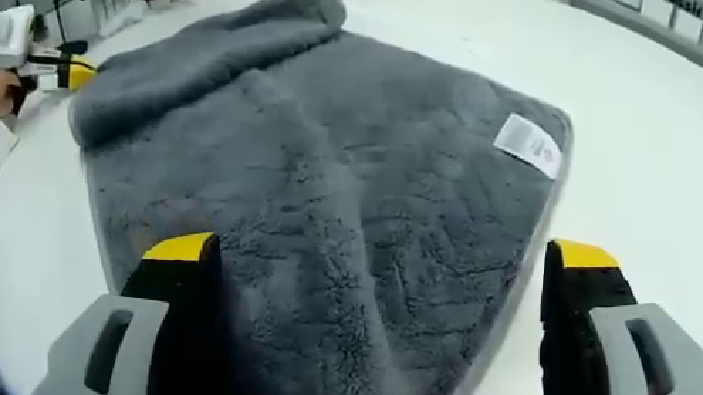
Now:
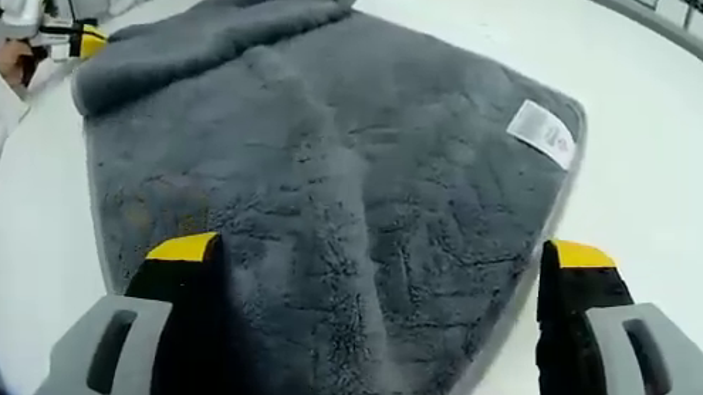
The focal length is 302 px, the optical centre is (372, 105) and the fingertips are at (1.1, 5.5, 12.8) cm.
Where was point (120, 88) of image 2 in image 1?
[115, 120]
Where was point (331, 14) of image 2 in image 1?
[322, 36]
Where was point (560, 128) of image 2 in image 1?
[545, 139]
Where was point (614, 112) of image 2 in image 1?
[602, 119]
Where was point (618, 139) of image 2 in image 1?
[606, 146]
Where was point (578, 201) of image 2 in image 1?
[565, 209]
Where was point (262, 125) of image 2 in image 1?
[260, 148]
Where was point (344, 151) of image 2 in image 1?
[340, 168]
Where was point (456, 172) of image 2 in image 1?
[445, 186]
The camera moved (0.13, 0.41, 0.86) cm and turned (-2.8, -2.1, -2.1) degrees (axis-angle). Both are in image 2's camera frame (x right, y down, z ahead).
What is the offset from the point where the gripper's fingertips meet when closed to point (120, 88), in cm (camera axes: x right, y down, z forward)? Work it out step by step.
In image 1: (115, 120)
Lens distortion: too large to triangulate
Depth ≈ 19.3 cm
Right of the camera ≈ -22.0 cm
Down from the camera ≈ -1.4 cm
Offset = (right, down, depth) - fingertips = (-22.0, -1.4, 19.3) - (1.1, 5.5, 12.8) = (-23.1, -6.9, 6.5) cm
Is that point where the fingertips would close? no
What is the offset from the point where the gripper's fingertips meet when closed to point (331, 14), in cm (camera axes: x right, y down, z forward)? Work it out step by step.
In image 1: (322, 36)
Lens distortion: small
Without the rotation = (322, 36) rotated by (2.8, 2.1, 2.1) degrees = (336, 19)
Disparity in x = 336 - 331 = 5 px, too small to triangulate
Depth ≈ 32.8 cm
Right of the camera ≈ -4.7 cm
Down from the camera ≈ -10.2 cm
Offset = (right, down, depth) - fingertips = (-4.7, -10.2, 32.8) - (1.1, 5.5, 12.8) = (-5.8, -15.7, 20.0) cm
Is that point where the fingertips would close? no
